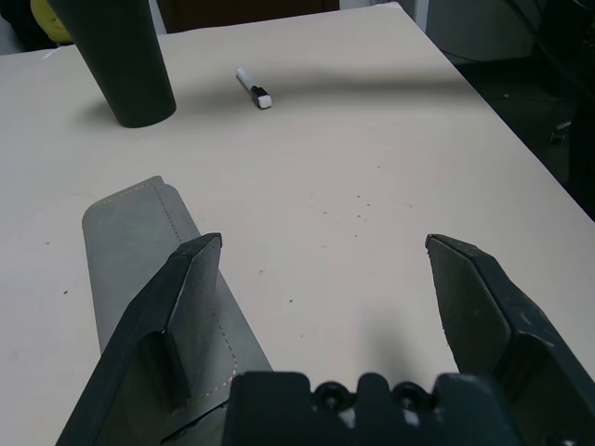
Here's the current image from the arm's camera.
[request] Please report the distance between the lens and the spot at 467,209.
[reply] About 21.6cm from the camera.
[request] Please report the distance between the lens and the spot at 474,97.
[reply] About 32.0cm from the camera.
[request] Please report the distance between the lens and the spot at 554,259.
[reply] About 18.2cm from the camera.
